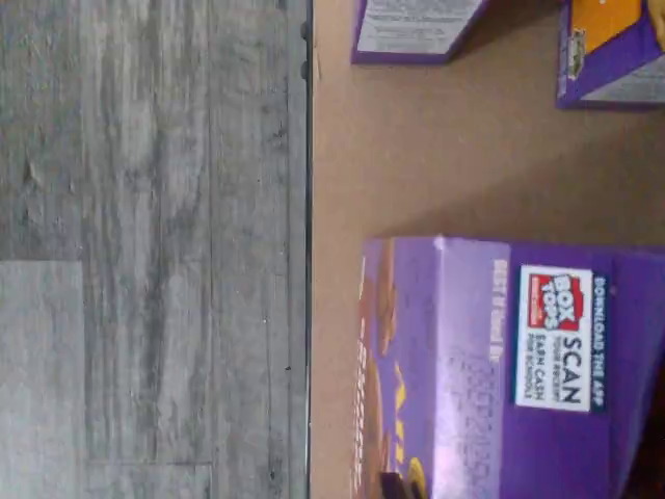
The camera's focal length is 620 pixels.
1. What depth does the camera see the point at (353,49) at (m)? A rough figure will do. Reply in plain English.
Seen from the camera, the point at (353,49) lies at a depth of 0.29 metres.
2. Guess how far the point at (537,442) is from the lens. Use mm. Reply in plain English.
The camera is separated from the point at (537,442) by 123 millimetres.
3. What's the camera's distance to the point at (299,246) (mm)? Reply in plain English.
From the lens, the point at (299,246) is about 385 millimetres away.
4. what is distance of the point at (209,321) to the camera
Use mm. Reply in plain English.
The point at (209,321) has a depth from the camera of 385 millimetres.
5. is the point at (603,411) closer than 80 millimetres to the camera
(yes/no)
no
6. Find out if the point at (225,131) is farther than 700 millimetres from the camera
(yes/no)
no
